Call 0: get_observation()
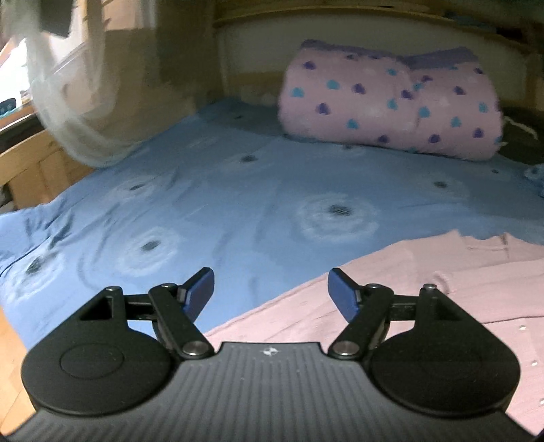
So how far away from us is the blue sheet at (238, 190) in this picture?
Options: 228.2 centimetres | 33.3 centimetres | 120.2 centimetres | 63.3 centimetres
63.3 centimetres
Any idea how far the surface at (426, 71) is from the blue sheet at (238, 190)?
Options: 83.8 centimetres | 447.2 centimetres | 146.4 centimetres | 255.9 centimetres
83.8 centimetres
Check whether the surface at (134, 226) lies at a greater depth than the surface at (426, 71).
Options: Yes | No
No
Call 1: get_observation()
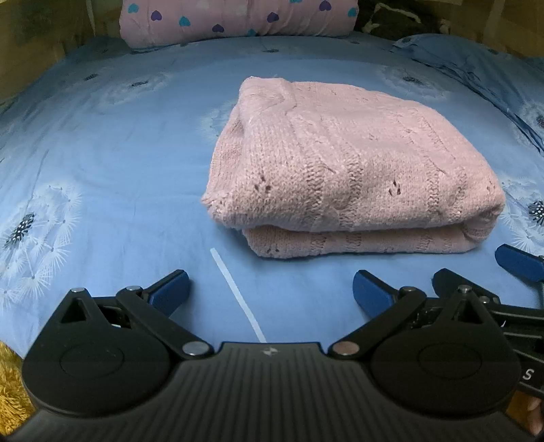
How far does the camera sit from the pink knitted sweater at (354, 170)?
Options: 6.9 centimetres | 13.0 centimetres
13.0 centimetres
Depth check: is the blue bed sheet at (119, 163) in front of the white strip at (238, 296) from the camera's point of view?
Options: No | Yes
No
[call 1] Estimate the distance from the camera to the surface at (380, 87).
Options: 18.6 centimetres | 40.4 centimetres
40.4 centimetres
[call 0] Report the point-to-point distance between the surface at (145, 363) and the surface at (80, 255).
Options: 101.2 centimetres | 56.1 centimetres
56.1 centimetres
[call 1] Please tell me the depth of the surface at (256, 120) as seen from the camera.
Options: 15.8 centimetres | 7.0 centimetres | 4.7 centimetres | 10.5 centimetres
15.8 centimetres
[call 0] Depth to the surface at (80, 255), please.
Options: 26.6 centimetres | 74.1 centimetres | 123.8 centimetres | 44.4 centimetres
44.4 centimetres
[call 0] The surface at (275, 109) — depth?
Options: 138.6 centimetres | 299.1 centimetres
138.6 centimetres
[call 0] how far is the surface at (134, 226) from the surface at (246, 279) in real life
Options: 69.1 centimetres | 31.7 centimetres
31.7 centimetres
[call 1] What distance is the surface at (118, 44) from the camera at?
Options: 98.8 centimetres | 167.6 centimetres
98.8 centimetres
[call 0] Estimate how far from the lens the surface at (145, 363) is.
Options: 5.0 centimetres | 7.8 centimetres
5.0 centimetres
